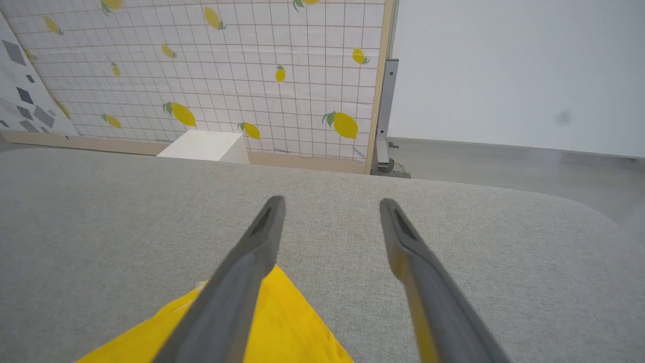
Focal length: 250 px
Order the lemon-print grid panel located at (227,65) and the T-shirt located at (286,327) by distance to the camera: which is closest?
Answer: T-shirt
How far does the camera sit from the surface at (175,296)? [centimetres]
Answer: 20.8
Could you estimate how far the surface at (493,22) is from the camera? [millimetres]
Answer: 730
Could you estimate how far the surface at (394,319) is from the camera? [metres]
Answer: 0.196
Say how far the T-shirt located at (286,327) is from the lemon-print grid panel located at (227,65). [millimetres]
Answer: 789
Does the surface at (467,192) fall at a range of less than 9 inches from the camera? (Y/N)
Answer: N
